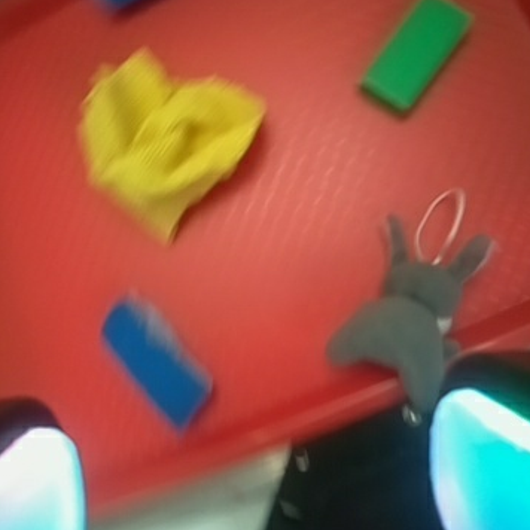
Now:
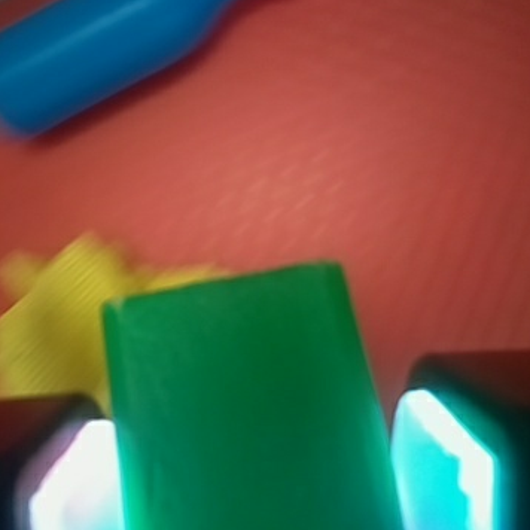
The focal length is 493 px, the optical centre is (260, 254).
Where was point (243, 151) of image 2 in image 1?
[241, 13]
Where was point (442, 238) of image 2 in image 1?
[360, 58]
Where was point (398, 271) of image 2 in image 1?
[332, 78]
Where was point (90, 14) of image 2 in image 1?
out of view
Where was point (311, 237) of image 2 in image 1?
[280, 60]
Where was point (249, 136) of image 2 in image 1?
[245, 4]
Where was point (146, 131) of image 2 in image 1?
[185, 5]
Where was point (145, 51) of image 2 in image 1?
out of view
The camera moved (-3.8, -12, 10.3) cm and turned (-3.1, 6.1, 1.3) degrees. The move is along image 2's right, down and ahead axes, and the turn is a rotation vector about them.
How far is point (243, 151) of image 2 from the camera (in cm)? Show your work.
Match in image 1: (241, 13)
Lens distortion: small
Without the rotation = (241, 13) rotated by (3.1, -6.1, -1.3) degrees = (181, -23)
Shift in y = -23 - 151 = -174 px
Pixels from centre = -23 - 254 = -277 px
Depth = (focal length * move down - pixels from centre * move ahead) / shift = (493 * (-12) - (-277) * 10.3) / (-174) = (-5916 - (-2853.1)) / (-174) = -3062.9 / (-174) = 17.6 cm
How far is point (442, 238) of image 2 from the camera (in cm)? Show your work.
Match in image 1: (360, 58)
Lens distortion: small
Without the rotation = (360, 58) rotated by (3.1, -6.1, -1.3) degrees = (303, 28)
Shift in y = 28 - 238 = -210 px
Pixels from centre = 28 - 254 = -226 px
Depth = (focal length * move down - pixels from centre * move ahead) / shift = (493 * (-12) - (-226) * 10.3) / (-210) = (-5916 - (-2327.8)) / (-210) = -3588.2 / (-210) = 17.1 cm
